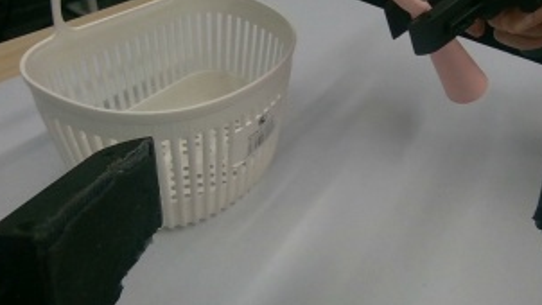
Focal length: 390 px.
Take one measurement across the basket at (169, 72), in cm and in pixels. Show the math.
Actual size ≈ 14.9 cm
Edge pixels: (53, 12), (274, 147)
Size in pixels = √((274 − 53)² + (147 − 12)²) = 259 px
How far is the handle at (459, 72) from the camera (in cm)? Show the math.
Actual size ≈ 2.4 cm
Edge pixels: (443, 83), (475, 62)
Size in pixels = √((475 − 443)² + (83 − 62)²) = 38 px
Depth = focal length × actual size ÷ size in pixels = 390 × 2.4 ÷ 38 = 24.6 cm
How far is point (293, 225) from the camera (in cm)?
26.8
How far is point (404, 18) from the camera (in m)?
0.241
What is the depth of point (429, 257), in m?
0.264
